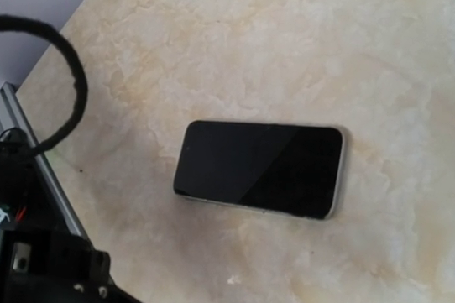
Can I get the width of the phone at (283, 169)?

Approximately 6.8 centimeters.

